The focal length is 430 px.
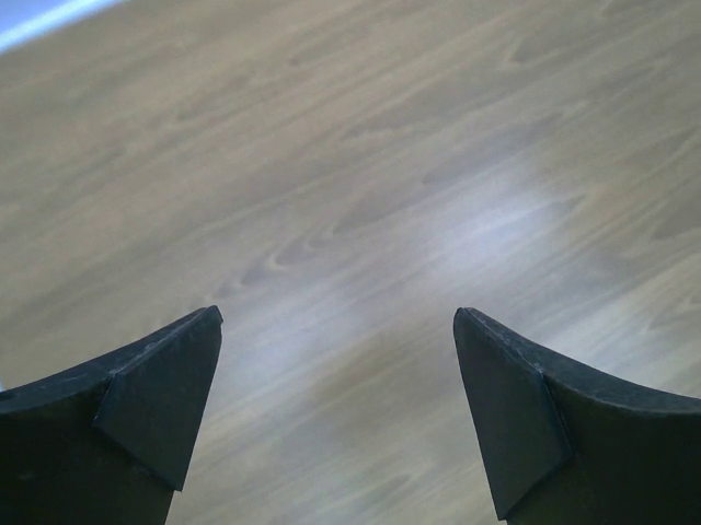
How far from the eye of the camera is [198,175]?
39.1 cm

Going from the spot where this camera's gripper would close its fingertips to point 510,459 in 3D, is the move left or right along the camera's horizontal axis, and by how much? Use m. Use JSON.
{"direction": "right", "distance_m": 0.043}

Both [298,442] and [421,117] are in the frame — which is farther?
[421,117]

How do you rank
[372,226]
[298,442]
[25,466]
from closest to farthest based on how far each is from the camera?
1. [25,466]
2. [298,442]
3. [372,226]

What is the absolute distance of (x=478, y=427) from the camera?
0.412ft

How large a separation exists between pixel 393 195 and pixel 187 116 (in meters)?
0.207

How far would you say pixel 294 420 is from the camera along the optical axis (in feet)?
1.171

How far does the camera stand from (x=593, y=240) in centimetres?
38.8

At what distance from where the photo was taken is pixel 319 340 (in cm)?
36.9

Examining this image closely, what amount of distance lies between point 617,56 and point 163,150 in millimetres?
450

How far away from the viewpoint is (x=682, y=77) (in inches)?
16.44

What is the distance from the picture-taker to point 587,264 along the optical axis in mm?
384

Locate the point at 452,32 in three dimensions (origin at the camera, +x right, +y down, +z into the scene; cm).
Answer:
(9.8, -23.5, 42.2)

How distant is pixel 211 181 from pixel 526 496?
36.6 cm

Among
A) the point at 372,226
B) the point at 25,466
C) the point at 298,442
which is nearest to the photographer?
the point at 25,466

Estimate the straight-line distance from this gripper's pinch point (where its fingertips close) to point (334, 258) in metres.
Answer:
0.233

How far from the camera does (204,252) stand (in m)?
0.379

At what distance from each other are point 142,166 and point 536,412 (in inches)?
15.83

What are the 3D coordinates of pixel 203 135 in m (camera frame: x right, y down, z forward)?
(-0.140, -0.125, 0.398)

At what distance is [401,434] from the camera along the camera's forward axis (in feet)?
1.172

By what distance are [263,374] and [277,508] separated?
10.7cm

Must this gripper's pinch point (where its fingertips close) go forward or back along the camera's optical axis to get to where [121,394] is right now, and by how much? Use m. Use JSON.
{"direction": "back", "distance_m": 0.062}

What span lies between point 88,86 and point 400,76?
0.298m

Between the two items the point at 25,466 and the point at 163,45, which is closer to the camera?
the point at 25,466

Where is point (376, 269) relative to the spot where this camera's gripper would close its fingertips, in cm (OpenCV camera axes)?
(2.6, -1.5, 23.1)

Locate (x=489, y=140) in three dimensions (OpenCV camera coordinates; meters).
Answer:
(0.128, -0.121, 0.403)
